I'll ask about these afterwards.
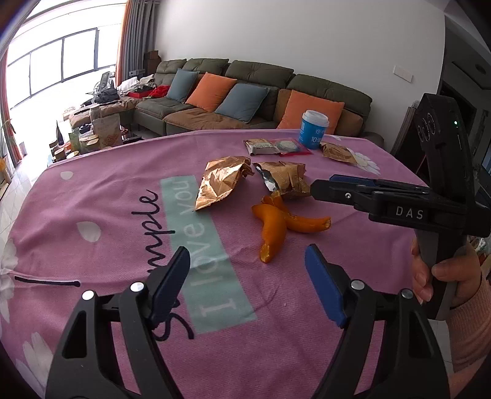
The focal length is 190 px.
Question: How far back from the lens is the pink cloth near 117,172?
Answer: 0.23 meters

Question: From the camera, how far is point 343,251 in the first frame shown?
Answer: 0.18 meters

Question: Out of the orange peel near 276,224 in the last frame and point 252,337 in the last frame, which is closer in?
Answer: point 252,337 in the last frame

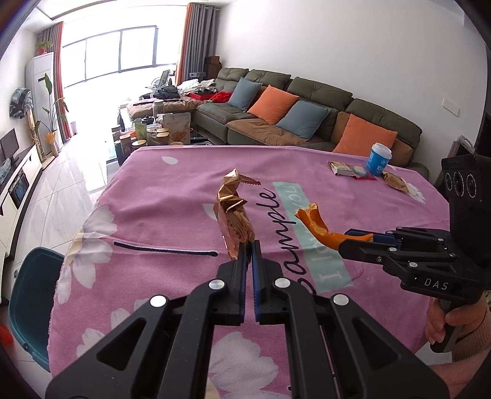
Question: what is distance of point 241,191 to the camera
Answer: 0.28 meters

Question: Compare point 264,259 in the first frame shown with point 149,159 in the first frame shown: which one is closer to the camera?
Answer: point 264,259 in the first frame shown

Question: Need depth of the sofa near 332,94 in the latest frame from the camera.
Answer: 1.42 meters

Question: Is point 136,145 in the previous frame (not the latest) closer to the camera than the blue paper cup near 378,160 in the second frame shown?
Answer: yes

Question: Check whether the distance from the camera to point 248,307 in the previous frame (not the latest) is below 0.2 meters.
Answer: yes

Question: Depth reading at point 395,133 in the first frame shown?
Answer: 1.16 meters

